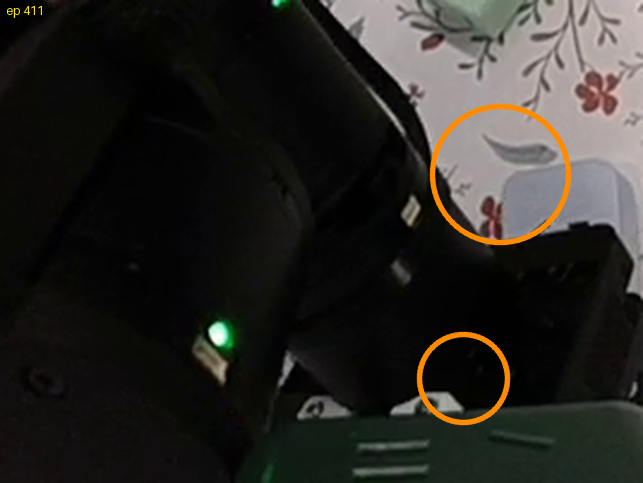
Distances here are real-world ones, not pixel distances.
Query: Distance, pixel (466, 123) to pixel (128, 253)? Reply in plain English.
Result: 243 mm or so.
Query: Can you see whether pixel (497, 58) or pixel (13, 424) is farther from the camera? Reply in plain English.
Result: My answer is pixel (497, 58).
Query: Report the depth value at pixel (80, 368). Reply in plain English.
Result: The camera is 96 mm from pixel (80, 368).
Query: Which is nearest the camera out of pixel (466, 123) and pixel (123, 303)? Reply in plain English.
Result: Should be pixel (123, 303).
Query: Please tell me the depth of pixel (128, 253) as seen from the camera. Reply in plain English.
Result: I'd estimate 106 mm.
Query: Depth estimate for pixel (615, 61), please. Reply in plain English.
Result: I'd say 300 mm.
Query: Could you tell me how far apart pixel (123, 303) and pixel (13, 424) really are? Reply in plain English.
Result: Straight line: 25 mm.
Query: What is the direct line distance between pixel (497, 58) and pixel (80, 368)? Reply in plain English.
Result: I get 268 mm.
